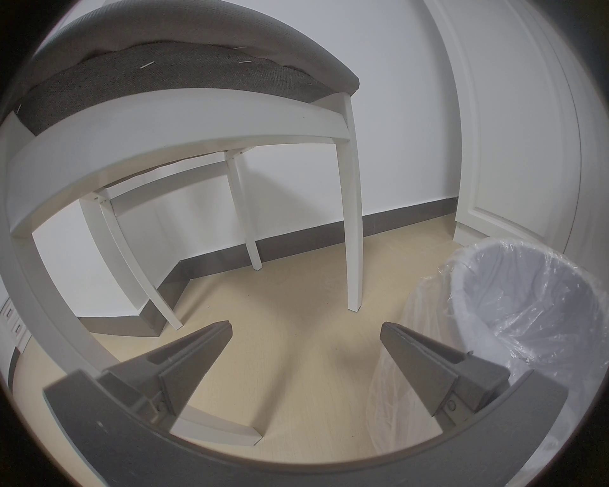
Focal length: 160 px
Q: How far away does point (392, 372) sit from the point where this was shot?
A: 22.0 centimeters
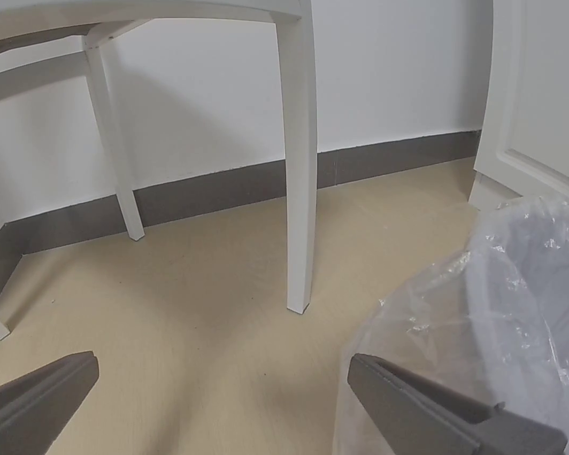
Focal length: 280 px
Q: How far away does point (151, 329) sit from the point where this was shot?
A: 35.3 centimeters
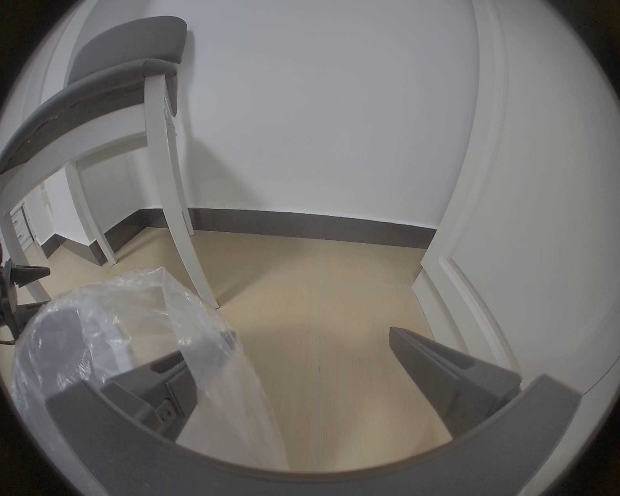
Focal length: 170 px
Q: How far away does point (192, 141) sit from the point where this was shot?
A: 40.3 centimeters
